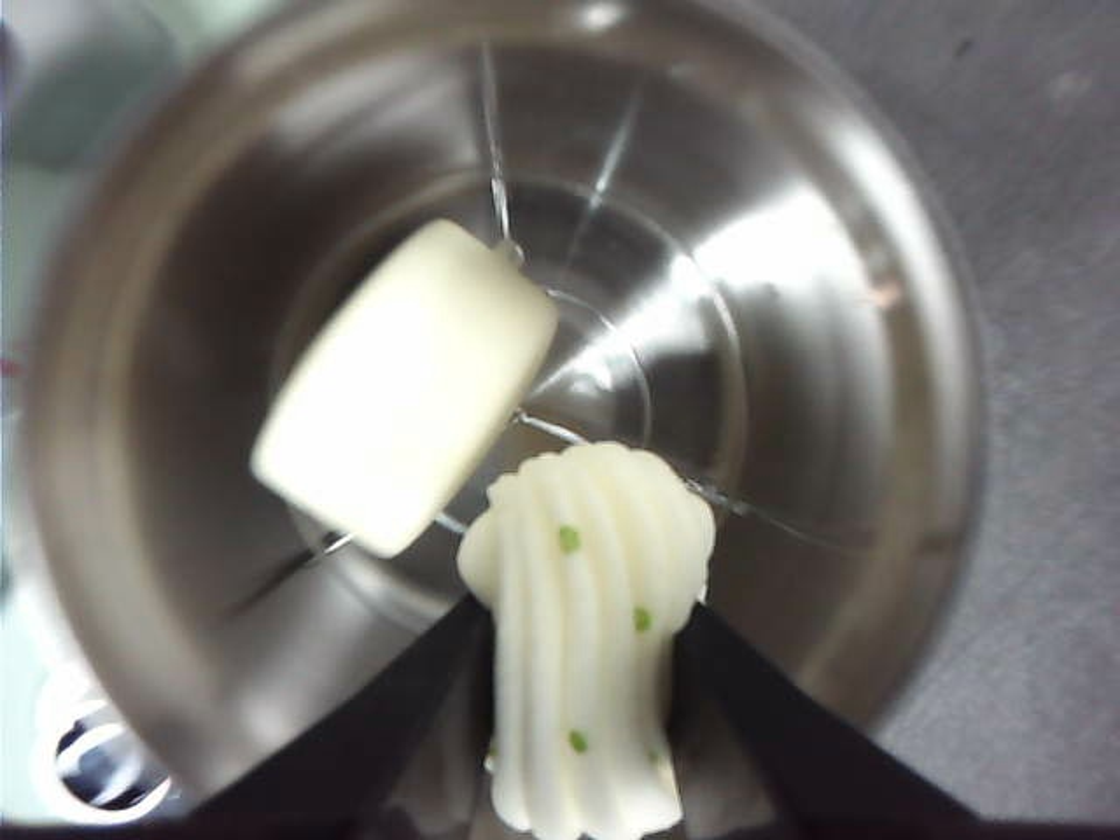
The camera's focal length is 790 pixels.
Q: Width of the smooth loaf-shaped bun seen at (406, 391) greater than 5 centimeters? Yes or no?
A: No.
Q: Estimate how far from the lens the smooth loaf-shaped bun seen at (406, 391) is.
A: I'd estimate 5.4 inches.
